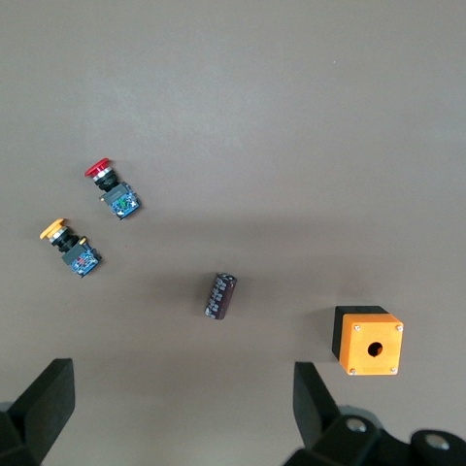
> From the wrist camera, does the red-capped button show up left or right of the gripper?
Going by the photo, left.
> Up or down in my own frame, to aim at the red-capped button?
Camera frame says up.
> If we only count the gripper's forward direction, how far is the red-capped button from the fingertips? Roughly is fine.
Around 34cm forward.
